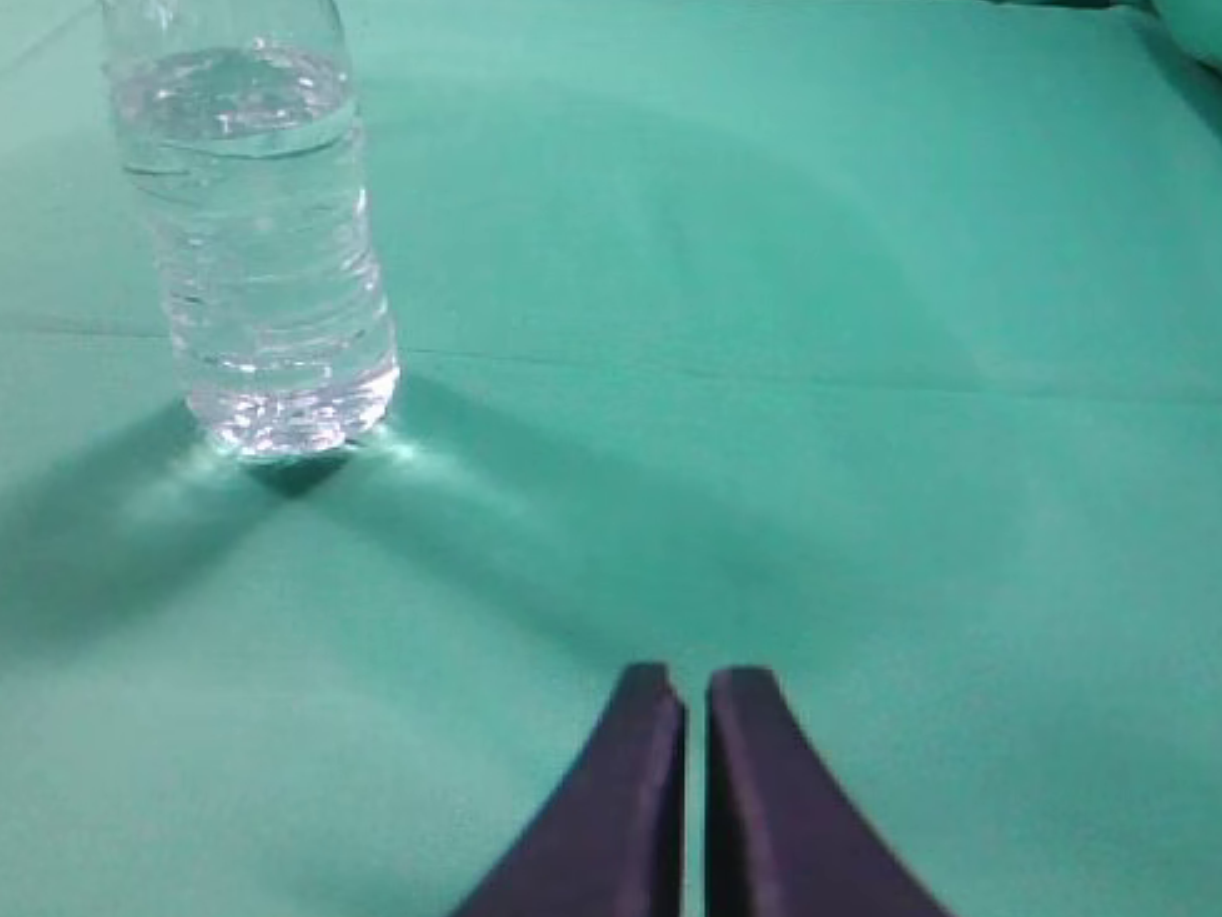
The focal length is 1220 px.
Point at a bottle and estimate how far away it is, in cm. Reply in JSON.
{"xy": [233, 106], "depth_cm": 28.5}
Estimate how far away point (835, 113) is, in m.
0.547
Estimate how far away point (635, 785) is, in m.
0.091
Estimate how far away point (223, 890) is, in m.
0.249
